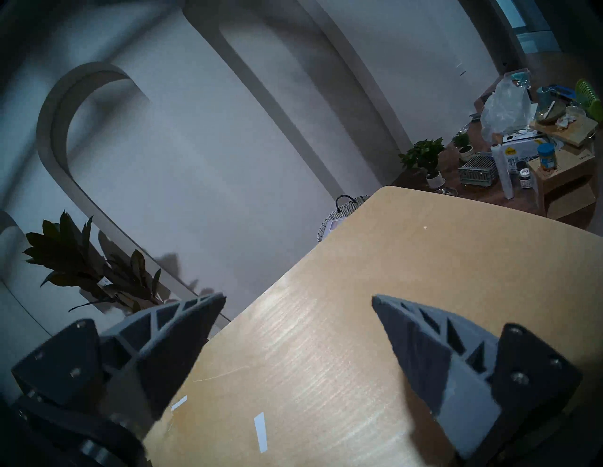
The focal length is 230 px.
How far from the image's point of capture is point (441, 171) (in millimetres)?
1618

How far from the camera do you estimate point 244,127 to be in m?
1.408

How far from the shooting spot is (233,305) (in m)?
1.874

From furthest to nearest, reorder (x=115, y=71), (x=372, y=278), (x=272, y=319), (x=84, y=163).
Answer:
(x=84, y=163), (x=115, y=71), (x=272, y=319), (x=372, y=278)

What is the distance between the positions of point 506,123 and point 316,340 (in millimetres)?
1519

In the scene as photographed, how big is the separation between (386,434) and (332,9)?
208.5cm

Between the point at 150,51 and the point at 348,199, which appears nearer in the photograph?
the point at 150,51

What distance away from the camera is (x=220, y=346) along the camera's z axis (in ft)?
1.281

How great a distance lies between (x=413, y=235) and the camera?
0.949ft

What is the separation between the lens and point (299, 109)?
5.390ft

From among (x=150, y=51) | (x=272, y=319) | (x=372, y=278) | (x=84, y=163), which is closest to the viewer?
(x=372, y=278)

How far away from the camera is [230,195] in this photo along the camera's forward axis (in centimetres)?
165.6

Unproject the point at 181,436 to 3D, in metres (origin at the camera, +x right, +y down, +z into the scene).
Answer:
(-0.170, 0.299, 0.273)

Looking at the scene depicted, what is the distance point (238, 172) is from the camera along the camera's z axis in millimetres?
1469

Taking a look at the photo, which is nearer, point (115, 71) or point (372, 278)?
point (372, 278)

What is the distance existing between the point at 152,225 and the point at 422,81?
2340 mm

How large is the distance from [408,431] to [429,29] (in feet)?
8.427

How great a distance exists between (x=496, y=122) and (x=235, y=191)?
1.613m

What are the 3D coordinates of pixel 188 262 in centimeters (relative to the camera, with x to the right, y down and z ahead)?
(-83.1, 23.2, 169.4)

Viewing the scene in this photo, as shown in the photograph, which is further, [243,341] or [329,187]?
[329,187]

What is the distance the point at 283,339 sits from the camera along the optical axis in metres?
0.307

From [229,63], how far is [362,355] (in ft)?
6.099

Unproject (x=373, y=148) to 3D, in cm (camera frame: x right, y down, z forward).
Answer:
(62.9, -70.1, 187.0)
